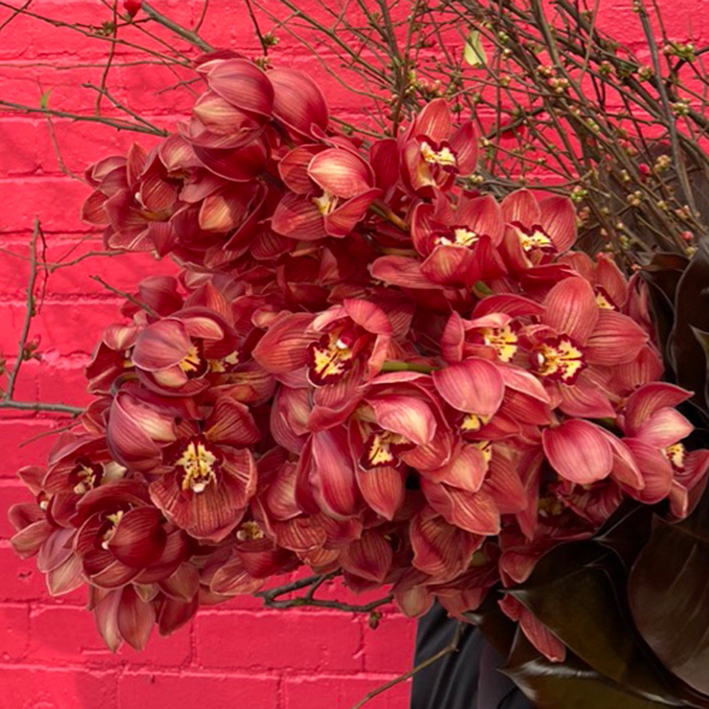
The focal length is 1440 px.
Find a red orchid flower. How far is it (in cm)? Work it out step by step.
Position in the image: (209, 473)
Edges: (186, 532), (236, 401)
Size in the image = √((236 − 186)² + (532 − 401)²) = 140 px
Physical size ≈ 9.7 cm
Depth = focal length × physical size / size in the image = 1440 × 9.7 / 140 = 99.8 cm
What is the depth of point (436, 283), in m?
0.993
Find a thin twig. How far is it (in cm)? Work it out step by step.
Position in the image: (418, 667)
Edges: (352, 708), (466, 629)
Size in the image = √((466 − 352)² + (708 − 629)²) = 139 px
Physical size ≈ 12.0 cm
Depth = focal length × physical size / size in the image = 1440 × 12.0 / 139 = 124.3 cm
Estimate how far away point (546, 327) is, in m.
0.998
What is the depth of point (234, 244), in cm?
103.4
